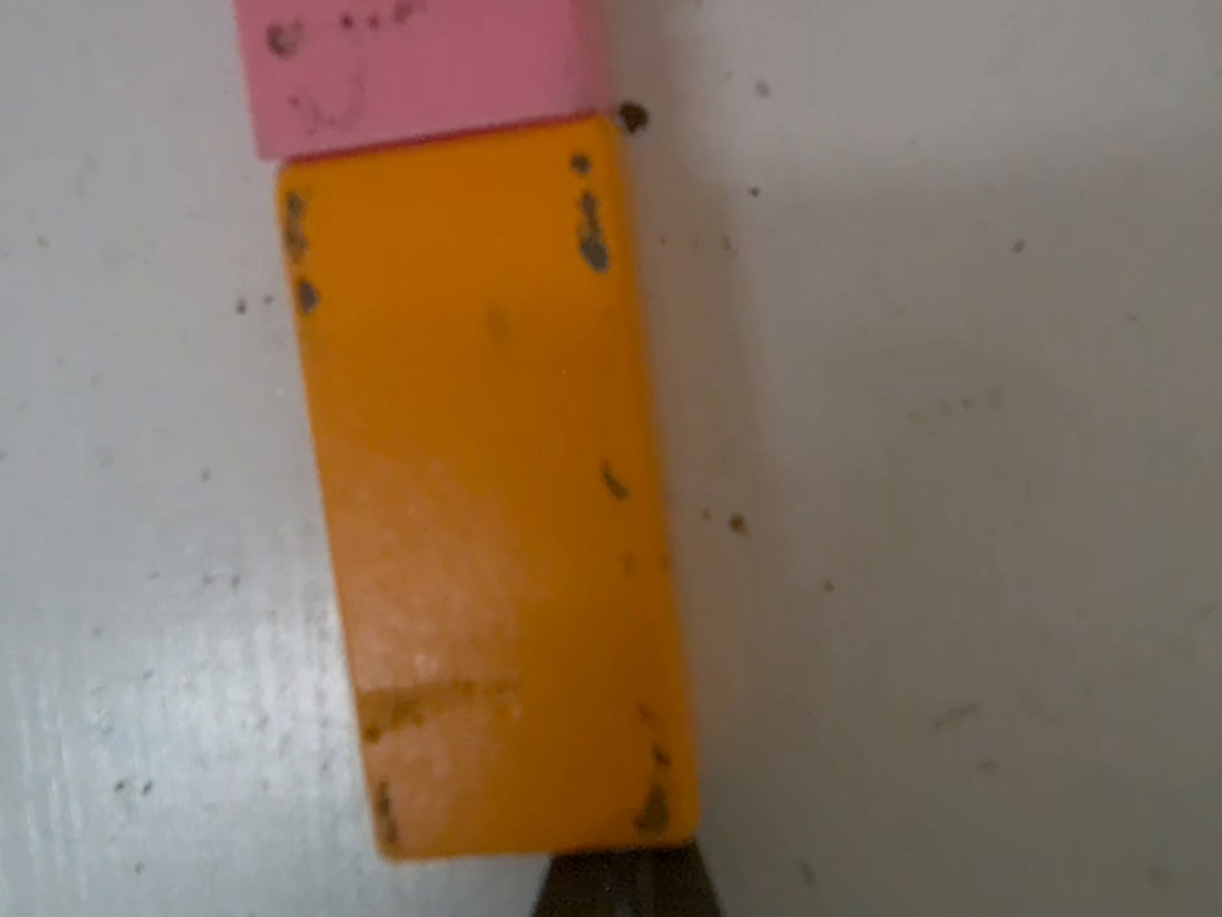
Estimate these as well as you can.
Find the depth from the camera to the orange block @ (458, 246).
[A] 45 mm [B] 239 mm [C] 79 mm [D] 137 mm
[C] 79 mm
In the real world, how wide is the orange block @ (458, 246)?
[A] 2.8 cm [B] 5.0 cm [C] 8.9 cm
[A] 2.8 cm
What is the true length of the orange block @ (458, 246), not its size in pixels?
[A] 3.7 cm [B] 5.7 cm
[B] 5.7 cm
